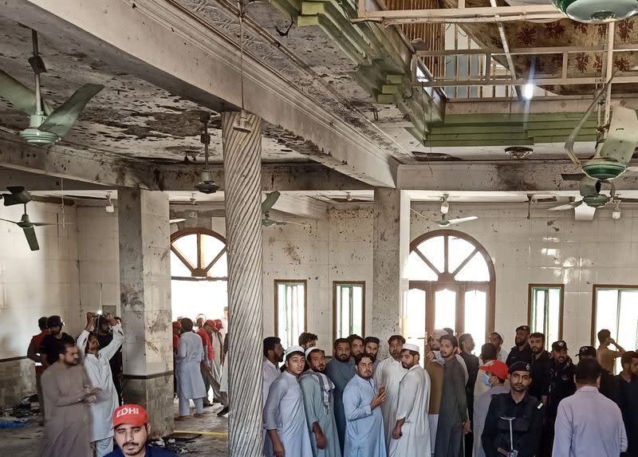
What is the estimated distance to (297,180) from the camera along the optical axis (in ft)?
34.6

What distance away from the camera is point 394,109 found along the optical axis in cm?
648

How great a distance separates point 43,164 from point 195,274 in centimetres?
864

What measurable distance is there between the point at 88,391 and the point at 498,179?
670 centimetres

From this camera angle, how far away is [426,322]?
1566 cm

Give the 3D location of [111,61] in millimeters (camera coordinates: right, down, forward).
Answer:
(-1185, -955, 3701)

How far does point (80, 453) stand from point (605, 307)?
12100mm

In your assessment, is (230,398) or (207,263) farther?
(207,263)

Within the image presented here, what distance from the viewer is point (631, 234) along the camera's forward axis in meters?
14.3

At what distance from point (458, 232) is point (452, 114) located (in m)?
7.35

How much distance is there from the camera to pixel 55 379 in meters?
6.18

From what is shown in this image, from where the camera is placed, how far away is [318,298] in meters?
16.2

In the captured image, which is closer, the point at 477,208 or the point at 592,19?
the point at 592,19

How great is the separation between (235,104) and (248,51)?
16.1 inches

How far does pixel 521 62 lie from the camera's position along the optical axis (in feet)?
22.7

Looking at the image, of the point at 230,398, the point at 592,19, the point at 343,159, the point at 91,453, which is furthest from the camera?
the point at 343,159

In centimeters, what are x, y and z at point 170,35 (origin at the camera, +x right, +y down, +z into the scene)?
(-91, -119, 399)

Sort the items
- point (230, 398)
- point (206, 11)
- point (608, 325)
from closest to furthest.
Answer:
point (206, 11) < point (230, 398) < point (608, 325)

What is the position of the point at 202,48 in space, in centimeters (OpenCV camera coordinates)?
(-79, -122, 440)

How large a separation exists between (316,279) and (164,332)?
21.7 ft

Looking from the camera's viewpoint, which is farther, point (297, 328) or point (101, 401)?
point (297, 328)

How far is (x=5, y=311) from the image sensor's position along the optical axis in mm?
12945

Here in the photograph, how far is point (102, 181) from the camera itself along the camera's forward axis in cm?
917
